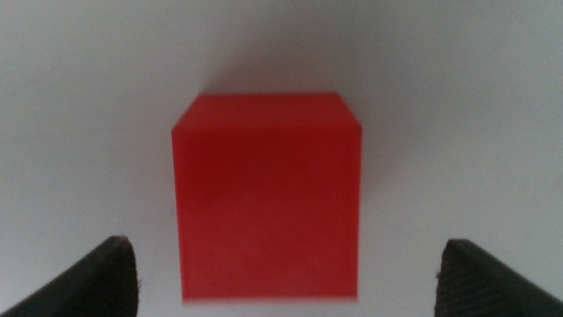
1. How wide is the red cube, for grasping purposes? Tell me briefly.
It measures about 5.1 cm.
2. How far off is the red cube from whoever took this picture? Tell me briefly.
13.9 cm from the camera.
